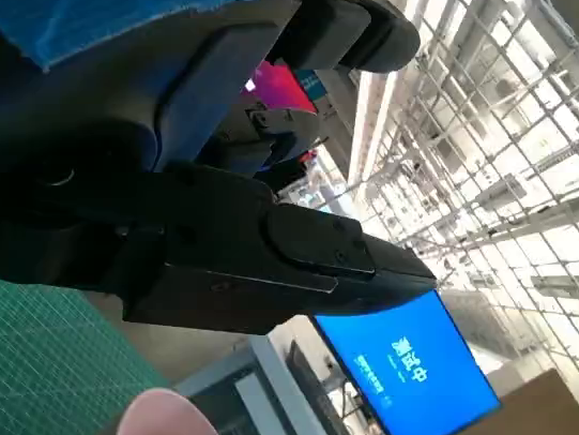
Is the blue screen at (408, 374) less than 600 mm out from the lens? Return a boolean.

False

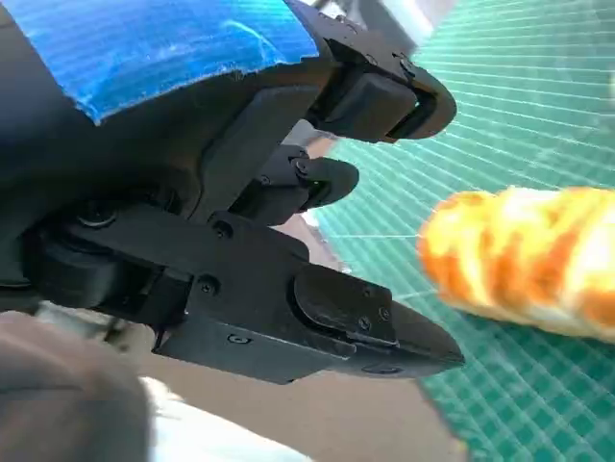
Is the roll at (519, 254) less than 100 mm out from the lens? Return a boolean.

False

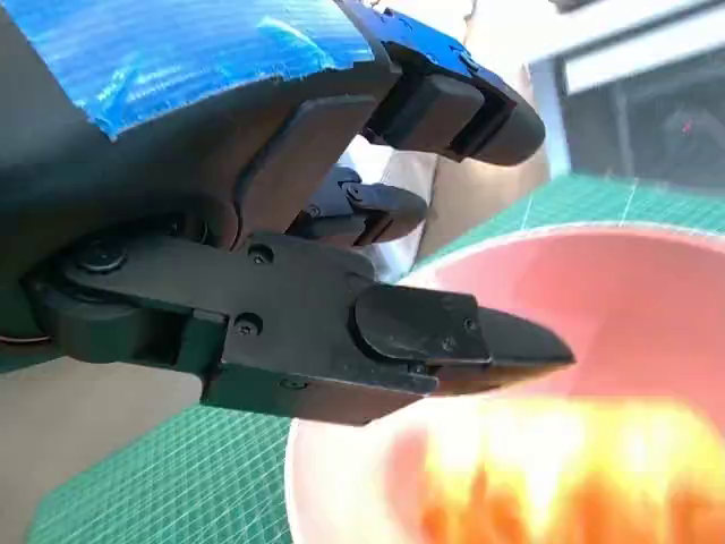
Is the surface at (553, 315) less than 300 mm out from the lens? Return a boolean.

True

